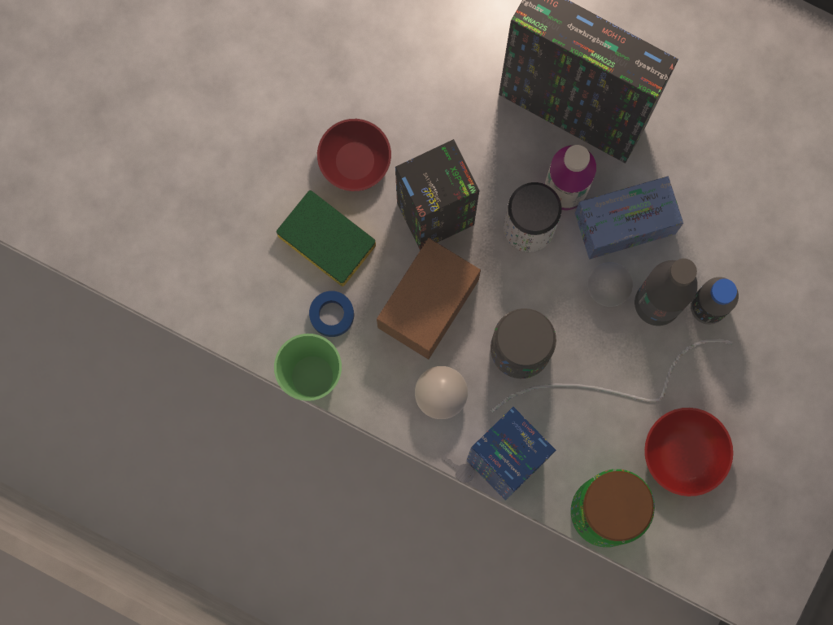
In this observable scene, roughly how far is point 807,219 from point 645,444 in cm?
36.8

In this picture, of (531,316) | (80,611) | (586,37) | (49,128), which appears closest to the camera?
(586,37)

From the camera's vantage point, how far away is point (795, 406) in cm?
231.6

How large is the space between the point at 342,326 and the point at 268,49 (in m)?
0.384

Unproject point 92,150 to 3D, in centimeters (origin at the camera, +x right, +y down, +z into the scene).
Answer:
(-42.1, -21.0, 236.7)

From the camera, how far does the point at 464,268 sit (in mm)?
2262

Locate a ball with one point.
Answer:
(441, 392)

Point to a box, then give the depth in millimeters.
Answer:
(629, 217), 2280 millimeters

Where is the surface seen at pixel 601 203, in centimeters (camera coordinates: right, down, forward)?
(23.2, -13.7, 228.2)

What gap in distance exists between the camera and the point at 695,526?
2.293 metres

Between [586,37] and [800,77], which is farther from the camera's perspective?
[800,77]

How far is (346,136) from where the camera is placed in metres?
2.358

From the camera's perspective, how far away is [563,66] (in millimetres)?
2124

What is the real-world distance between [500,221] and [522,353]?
0.214 meters

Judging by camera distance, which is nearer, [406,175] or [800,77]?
[406,175]

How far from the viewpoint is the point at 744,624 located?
227.4 centimetres

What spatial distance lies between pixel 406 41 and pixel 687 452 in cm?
64.6

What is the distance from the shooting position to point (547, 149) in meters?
2.367

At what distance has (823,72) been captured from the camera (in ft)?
7.818
